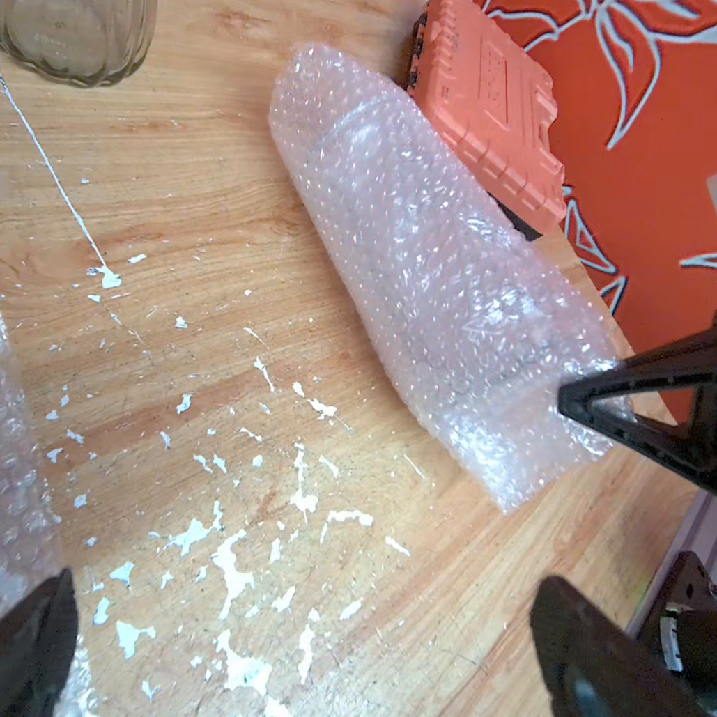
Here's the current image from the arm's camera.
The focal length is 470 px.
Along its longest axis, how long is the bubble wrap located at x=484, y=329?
around 11.2 inches
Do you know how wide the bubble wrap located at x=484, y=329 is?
around 4.2 inches
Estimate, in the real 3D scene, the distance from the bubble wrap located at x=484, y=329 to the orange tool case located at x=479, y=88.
around 12.3 inches
